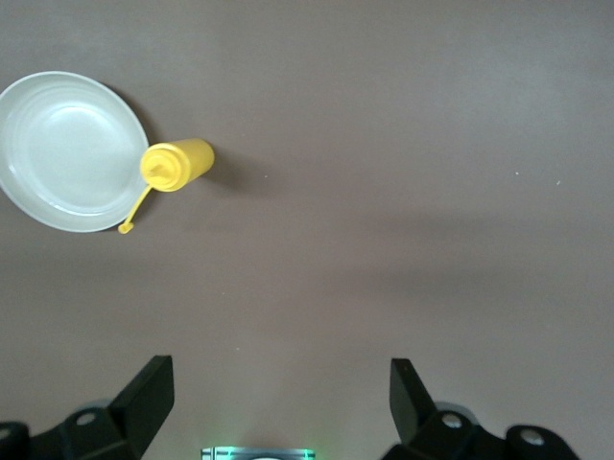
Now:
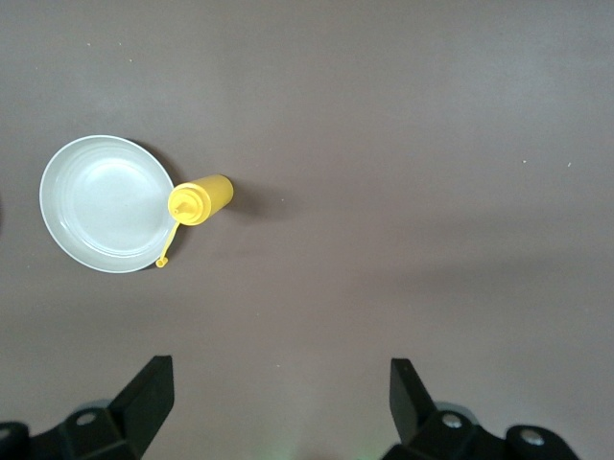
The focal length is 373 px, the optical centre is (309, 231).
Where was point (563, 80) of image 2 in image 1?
[568, 96]
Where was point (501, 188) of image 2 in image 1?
[490, 196]
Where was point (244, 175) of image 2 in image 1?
[227, 144]
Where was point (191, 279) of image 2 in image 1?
[155, 248]
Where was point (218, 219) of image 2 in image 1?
[193, 188]
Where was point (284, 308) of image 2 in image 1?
[252, 290]
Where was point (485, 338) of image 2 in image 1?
[450, 343]
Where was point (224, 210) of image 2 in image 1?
[201, 178]
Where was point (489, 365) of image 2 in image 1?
[449, 369]
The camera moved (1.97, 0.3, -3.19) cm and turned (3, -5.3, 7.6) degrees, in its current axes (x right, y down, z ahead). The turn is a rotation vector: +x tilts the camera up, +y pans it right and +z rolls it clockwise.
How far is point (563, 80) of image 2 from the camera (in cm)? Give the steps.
Match in image 1: (568, 96)
Lens distortion: small
With the camera's turn undone = (568, 96) rotated by (-3, 5.3, -7.6) degrees = (596, 72)
Disparity in x = 596 - 563 = 33 px
Pixels from centre = 596 - 309 = 287 px
Depth = (focal length · move right - pixels from centre · move ahead) / disparity = (373 · 1.97 - 287 · (-3.19)) / 33 = (734.81 - (-915.53)) / 33 = 1650.34 / 33 = 50.0 cm
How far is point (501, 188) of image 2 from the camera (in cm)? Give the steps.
Match in image 1: (490, 196)
Lens distortion: small
With the camera's turn undone = (490, 196) rotated by (-3, 5.3, -7.6) degrees = (528, 187)
Disparity in x = 528 - 501 = 27 px
Pixels from centre = 528 - 309 = 219 px
Depth = (focal length · move right - pixels from centre · move ahead) / disparity = (373 · 1.97 - 219 · (-3.19)) / 27 = (734.81 - (-698.61)) / 27 = 1433.42 / 27 = 53.1 cm
